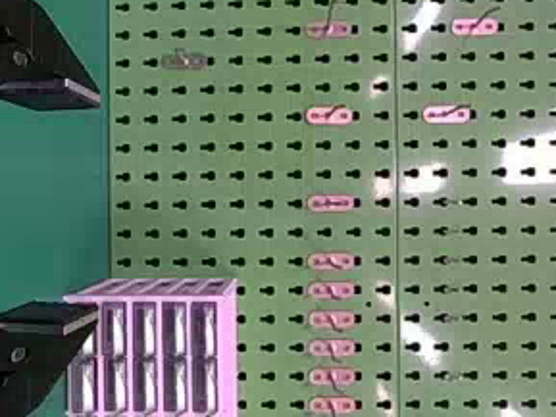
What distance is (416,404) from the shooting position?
0.735m

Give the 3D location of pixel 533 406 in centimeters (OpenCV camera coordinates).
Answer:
(43.8, 33.9, 70.9)

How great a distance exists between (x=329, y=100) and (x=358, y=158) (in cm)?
11.0

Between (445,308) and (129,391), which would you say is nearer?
(129,391)

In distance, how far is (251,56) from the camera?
708 millimetres

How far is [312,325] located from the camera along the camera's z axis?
2.331 ft

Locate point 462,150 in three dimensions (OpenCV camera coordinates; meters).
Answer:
(0.313, -0.098, 0.702)

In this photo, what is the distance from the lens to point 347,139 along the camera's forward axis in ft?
2.313

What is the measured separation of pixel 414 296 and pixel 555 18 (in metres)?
0.529

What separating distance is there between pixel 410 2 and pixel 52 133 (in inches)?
24.48

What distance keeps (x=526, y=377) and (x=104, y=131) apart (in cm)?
83.4

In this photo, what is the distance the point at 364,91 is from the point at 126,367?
0.566m

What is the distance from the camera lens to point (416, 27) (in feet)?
2.329

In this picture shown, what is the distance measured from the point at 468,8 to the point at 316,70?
10.95 inches

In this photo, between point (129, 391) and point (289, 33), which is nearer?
point (129, 391)

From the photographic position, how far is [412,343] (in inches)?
27.85

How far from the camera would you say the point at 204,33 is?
29.07 inches

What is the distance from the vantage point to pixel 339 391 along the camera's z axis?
712 mm

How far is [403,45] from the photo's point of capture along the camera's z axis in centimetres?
70.2

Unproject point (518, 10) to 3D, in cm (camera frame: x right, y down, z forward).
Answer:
(40.9, -33.7, 69.7)

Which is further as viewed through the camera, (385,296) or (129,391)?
(385,296)
